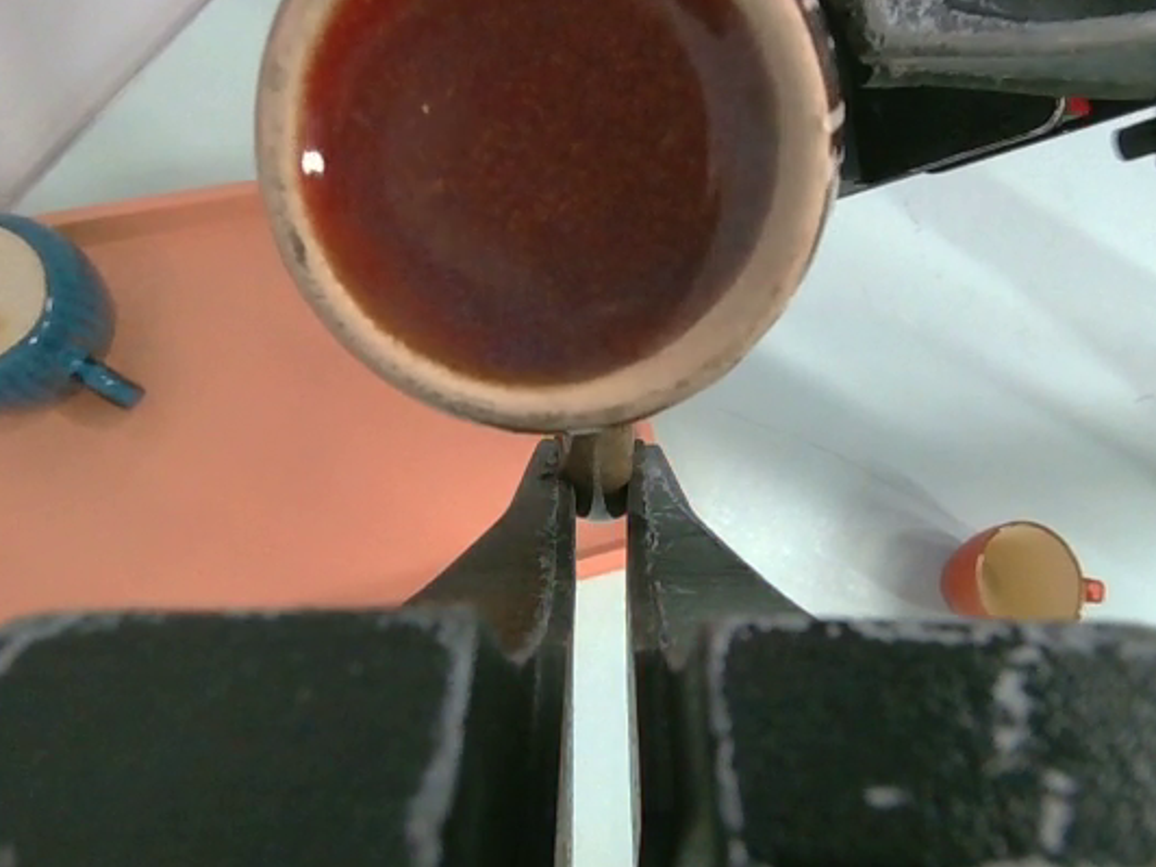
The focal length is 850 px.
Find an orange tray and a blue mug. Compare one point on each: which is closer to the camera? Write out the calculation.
Orange tray: at (270, 474), depth ≈ 40.6 cm
Blue mug: at (14, 305), depth ≈ 34.1 cm
Depths: 34.1 < 40.6
Closer to the camera: blue mug
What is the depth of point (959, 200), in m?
0.56
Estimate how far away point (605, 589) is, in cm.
8.5
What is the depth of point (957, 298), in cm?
53.8
